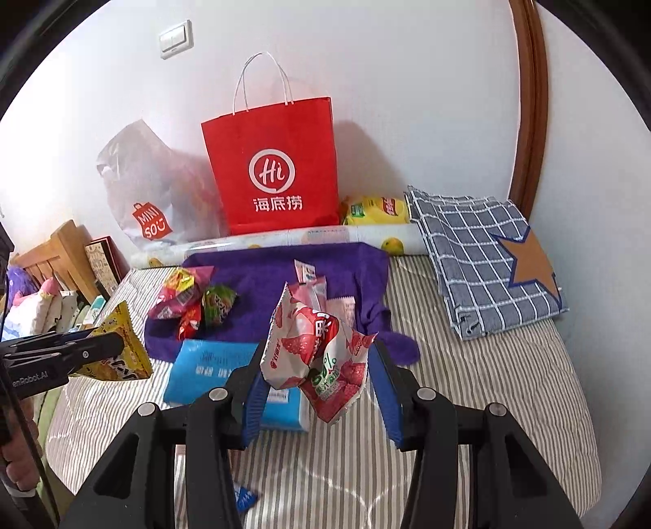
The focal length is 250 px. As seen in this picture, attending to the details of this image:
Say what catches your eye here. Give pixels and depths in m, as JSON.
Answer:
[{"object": "red-and-white strawberry packet", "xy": [313, 350], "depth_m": 0.111}, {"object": "sheet", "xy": [478, 380], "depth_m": 0.256}, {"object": "blue tissue pack", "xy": [212, 362], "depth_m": 0.242}, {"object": "paper bag", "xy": [277, 167], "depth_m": 0.397}]

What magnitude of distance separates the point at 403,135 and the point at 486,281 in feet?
1.13

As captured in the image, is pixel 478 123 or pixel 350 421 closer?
pixel 350 421

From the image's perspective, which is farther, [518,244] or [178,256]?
[178,256]

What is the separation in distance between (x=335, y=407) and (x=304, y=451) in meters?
0.17

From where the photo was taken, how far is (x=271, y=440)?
23.1cm

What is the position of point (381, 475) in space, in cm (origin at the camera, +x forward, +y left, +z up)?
(19.1, -6.0, -19.4)

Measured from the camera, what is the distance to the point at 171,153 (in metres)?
0.39

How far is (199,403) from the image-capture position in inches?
2.74

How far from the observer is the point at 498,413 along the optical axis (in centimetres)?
6.1

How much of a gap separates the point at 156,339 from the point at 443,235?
0.47m

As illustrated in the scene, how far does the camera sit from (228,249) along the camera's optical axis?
443 millimetres

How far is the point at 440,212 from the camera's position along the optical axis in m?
0.43

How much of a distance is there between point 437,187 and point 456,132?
146 millimetres

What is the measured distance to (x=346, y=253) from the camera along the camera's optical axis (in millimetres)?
425

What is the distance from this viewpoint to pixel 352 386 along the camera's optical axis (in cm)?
10.8

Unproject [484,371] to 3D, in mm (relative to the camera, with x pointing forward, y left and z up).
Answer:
(262, -213, -116)

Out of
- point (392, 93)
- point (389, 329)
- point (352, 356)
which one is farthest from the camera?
point (392, 93)
